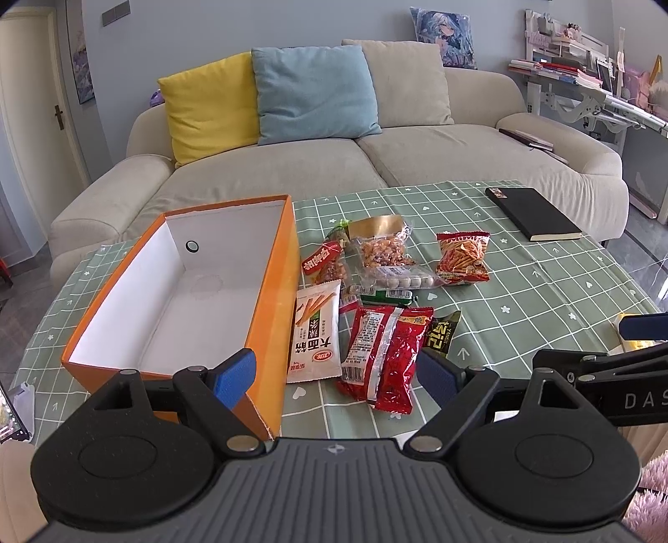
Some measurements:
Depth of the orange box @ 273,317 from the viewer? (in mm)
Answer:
296 mm
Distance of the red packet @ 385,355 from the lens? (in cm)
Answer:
29.7 cm
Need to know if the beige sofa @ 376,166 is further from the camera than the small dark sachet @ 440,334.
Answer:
Yes
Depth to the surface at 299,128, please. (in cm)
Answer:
100.0 cm
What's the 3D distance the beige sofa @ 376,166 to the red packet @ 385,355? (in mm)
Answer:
677 mm
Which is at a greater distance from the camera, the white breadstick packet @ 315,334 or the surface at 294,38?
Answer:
The surface at 294,38
